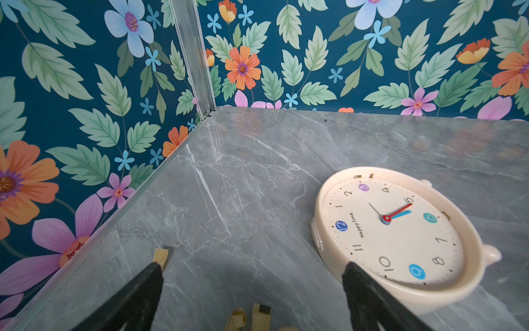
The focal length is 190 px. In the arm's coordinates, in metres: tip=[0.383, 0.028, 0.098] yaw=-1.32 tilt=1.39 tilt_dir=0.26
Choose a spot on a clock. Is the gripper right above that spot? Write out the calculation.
Clock: at (395, 229)
Going straight down, the gripper lands at: (263, 325)
Gap right in the image ≈ 0.124 m
Gap up in the image ≈ 0.055 m
Image right, in the arm's axes = (cos(yaw), sin(yaw)) = (cos(-1.32), sin(-1.32)) = (0.248, -0.969)
Image up, in the arm's axes = (-sin(yaw), cos(yaw)) = (0.969, 0.248)
Move = gap right × image right + gap up × image up = 0.124 × (0.248, -0.969) + 0.055 × (0.969, 0.248) = (0.084, -0.107) m
Target = tip + move = (0.383, 0.028) + (0.084, -0.107) = (0.467, -0.079) m
Length of the move = √(0.084² + (-0.107)²) = 0.136 m
Lined up (within 0.02 m)? 0.136 ≥ 0.02, so no
